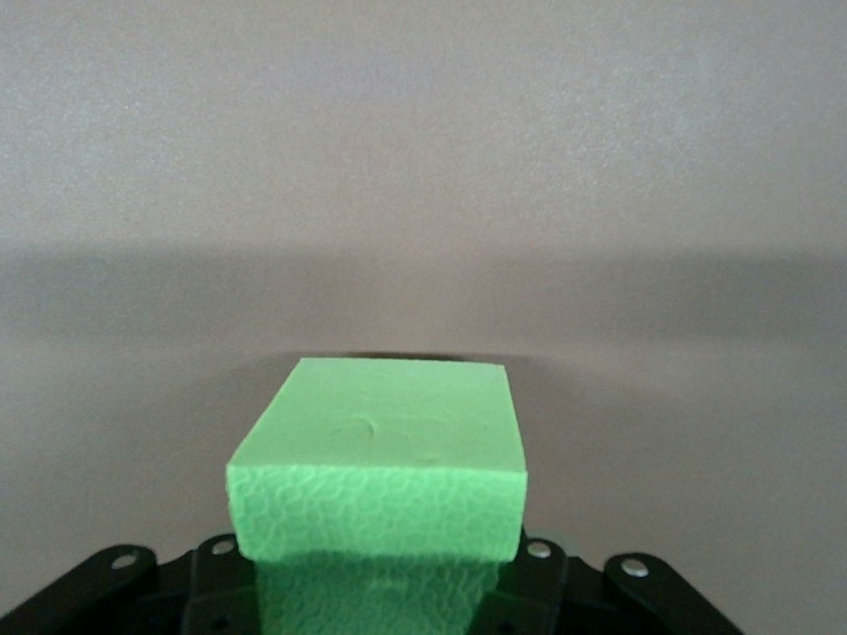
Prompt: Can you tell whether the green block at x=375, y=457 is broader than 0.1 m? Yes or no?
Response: No.

